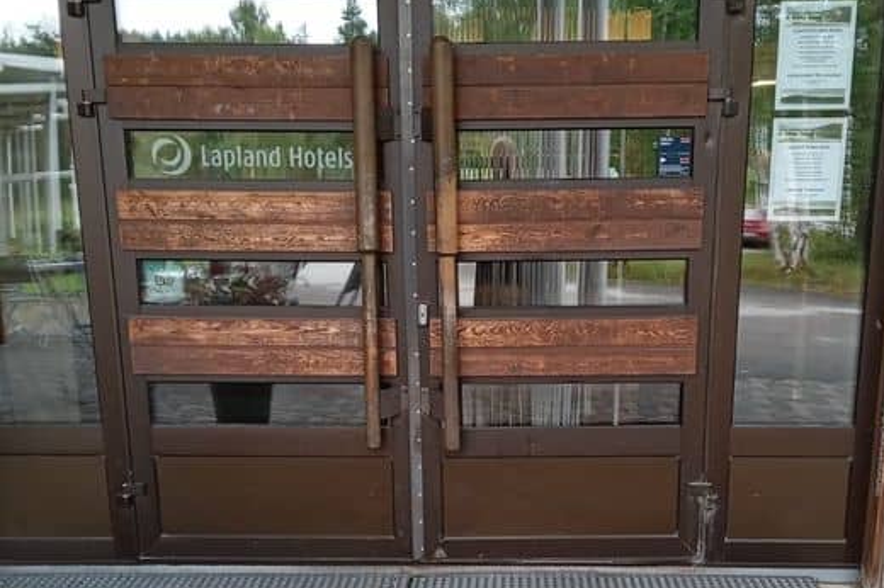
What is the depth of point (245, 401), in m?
3.678
